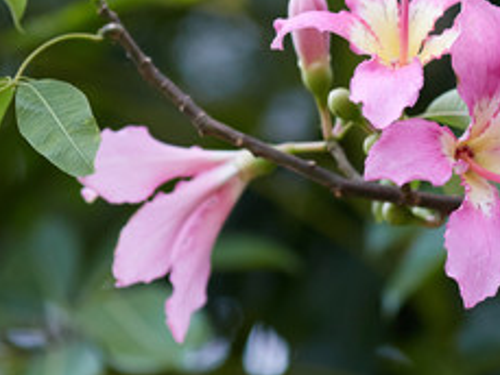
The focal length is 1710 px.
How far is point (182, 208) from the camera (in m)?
0.725
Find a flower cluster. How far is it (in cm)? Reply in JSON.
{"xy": [405, 140], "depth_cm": 64.8}
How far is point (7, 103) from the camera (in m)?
0.671
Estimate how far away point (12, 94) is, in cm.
68.1
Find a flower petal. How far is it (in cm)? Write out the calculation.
Position in the image: (197, 258)
Opposite edges: (171, 334), (232, 179)
Apparent size = sqrt((232 - 171)**2 + (334 - 179)**2) = 167 px
Real size ~ 7.1 cm
Depth = focal length * real size / apparent size = 1710 * 7.1 / 167 = 72.7 cm
